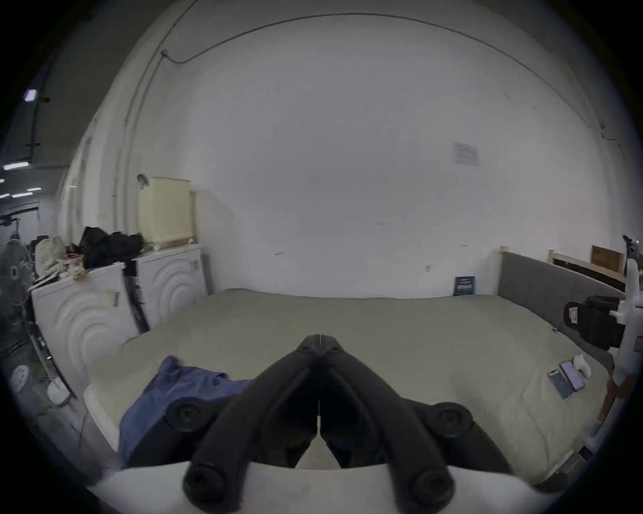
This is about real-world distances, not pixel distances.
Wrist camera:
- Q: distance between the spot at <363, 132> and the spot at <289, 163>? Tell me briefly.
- ~0.494m
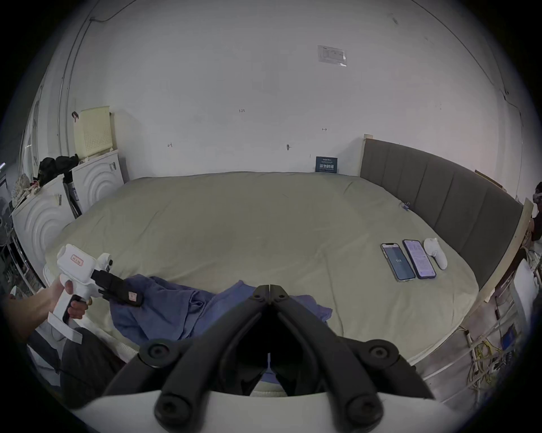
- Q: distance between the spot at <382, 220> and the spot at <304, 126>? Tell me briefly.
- ~0.854m
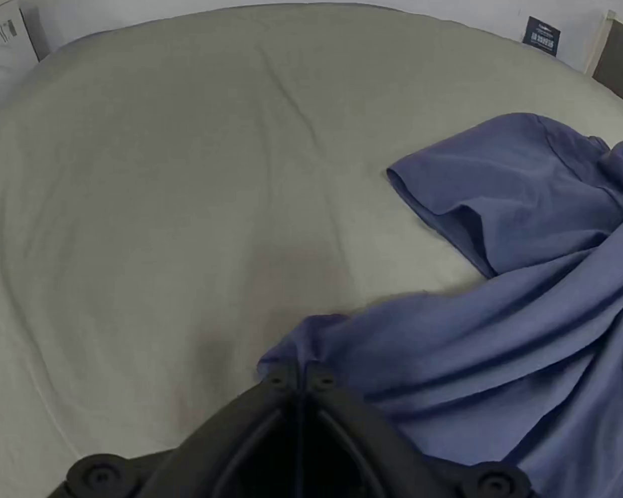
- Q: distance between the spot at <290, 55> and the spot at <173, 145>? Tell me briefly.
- ~0.214m
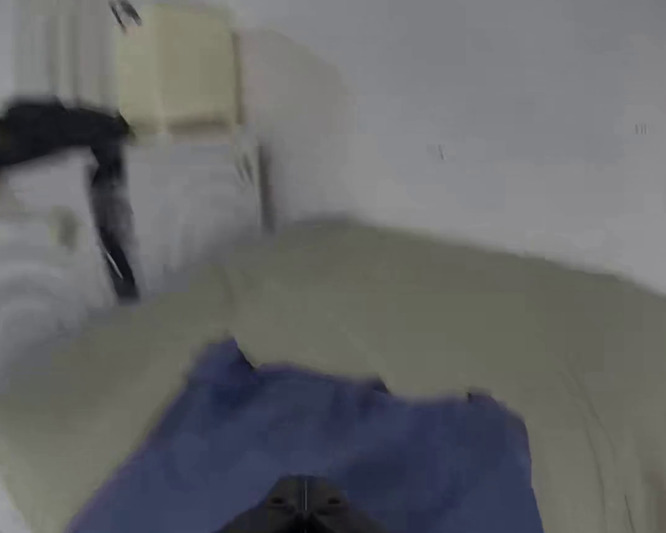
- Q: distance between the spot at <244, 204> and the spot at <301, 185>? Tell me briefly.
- ~0.258m
